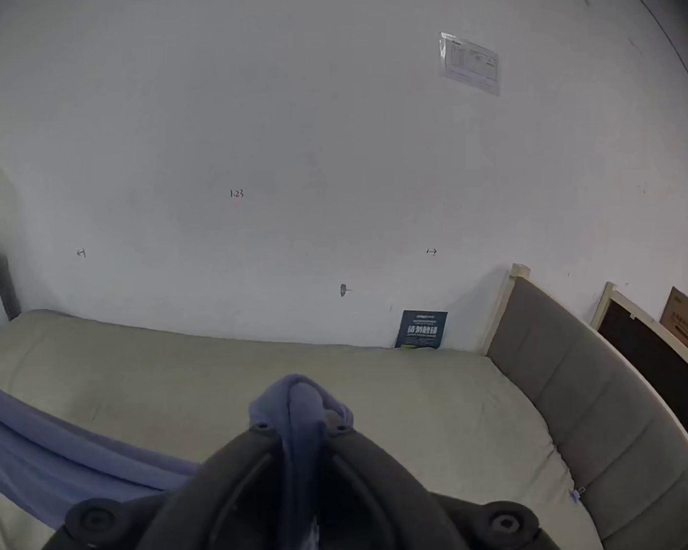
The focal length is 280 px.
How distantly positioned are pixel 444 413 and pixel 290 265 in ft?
2.009

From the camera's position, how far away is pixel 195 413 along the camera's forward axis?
529mm

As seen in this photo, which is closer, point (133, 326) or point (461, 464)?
point (461, 464)

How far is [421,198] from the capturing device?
802 millimetres

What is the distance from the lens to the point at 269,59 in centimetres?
60.1

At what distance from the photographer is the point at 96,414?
420 millimetres

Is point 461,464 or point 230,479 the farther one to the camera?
point 461,464

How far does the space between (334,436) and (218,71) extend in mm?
881

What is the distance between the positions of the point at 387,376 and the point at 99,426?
791 millimetres

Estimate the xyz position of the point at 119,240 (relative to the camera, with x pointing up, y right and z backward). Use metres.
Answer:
(0.132, -0.740, -0.710)

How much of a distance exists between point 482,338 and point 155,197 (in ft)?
4.177

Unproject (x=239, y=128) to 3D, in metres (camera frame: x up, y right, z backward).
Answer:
(0.414, -0.276, -0.663)

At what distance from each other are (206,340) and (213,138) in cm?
62.9

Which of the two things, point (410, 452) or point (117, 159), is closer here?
point (410, 452)

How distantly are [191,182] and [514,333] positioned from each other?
3.675 ft

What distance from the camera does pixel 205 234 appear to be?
0.752 m

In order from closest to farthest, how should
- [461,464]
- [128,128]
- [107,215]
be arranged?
1. [461,464]
2. [128,128]
3. [107,215]

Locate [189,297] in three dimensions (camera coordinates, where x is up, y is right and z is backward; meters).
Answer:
(-0.068, -0.509, -0.812)

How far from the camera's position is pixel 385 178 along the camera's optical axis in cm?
76.8

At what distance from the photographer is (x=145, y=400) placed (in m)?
0.517

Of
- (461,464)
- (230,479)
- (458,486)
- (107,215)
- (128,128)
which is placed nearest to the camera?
(230,479)

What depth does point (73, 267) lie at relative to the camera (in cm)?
70.2

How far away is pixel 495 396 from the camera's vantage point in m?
0.703
